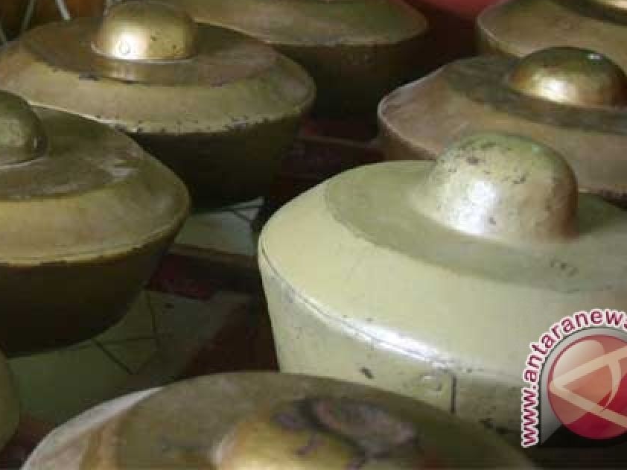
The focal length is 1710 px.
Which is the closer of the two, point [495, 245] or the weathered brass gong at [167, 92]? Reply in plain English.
Pretty sure it's point [495, 245].

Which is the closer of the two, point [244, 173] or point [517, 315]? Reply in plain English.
Pretty sure it's point [517, 315].

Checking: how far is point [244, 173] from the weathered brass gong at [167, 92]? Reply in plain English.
I get 3.4 inches.

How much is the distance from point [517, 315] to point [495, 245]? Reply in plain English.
My estimate is 1.9 inches.

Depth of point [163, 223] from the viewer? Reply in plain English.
About 37.4 inches from the camera.

